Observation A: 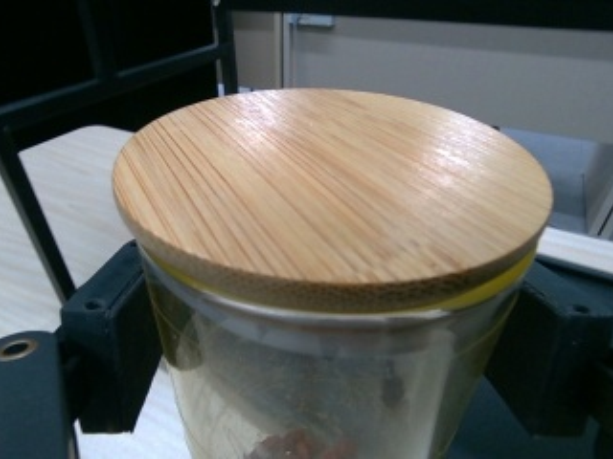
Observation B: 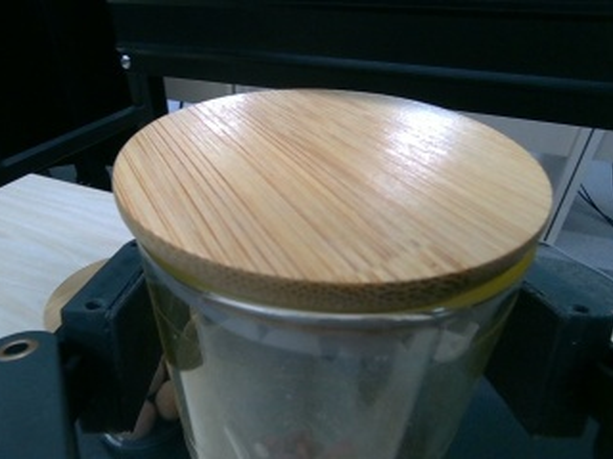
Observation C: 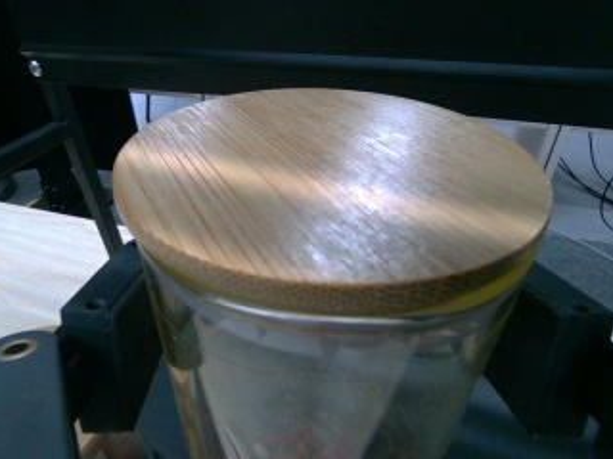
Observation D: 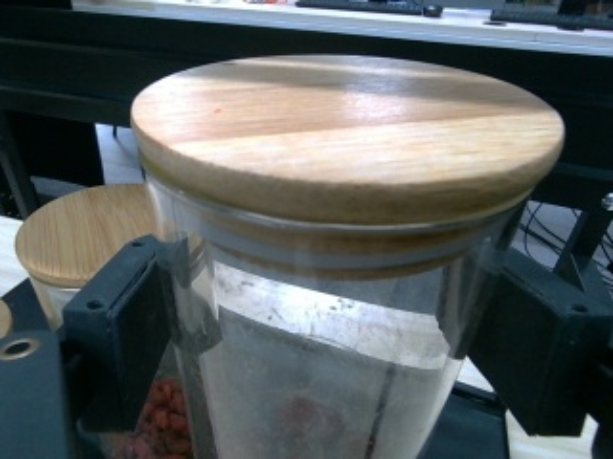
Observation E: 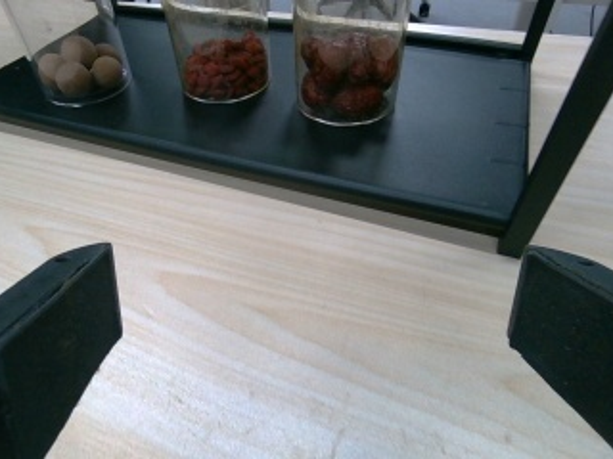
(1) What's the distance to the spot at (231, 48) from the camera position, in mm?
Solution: roughly 259 mm
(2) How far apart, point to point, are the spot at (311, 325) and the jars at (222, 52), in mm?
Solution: roughly 184 mm
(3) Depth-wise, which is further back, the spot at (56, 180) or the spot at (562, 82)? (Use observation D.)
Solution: the spot at (56, 180)
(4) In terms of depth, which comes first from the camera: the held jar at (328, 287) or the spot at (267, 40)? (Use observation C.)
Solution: the held jar at (328, 287)
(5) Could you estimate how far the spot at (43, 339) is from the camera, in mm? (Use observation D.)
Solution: roughly 61 mm
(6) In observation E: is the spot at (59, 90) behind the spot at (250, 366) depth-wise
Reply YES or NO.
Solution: YES
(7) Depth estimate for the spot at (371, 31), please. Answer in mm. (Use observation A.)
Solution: roughly 1436 mm
